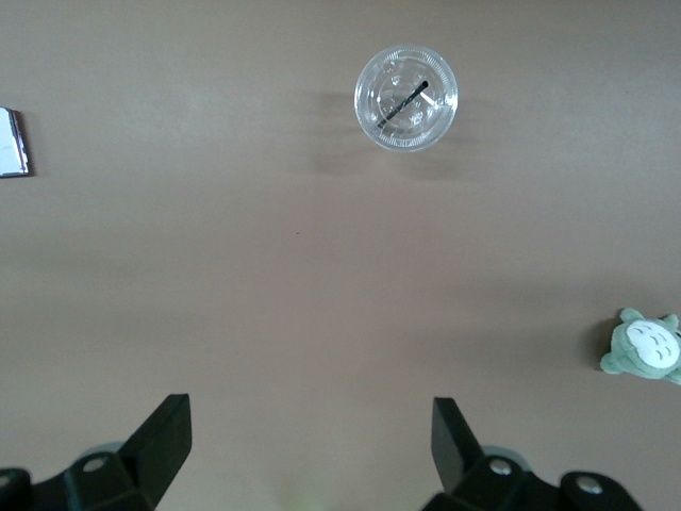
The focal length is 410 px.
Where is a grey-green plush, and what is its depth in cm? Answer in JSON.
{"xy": [644, 347], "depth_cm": 51.7}
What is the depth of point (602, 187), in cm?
53.7
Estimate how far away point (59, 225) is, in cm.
58.1
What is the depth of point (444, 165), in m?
0.541
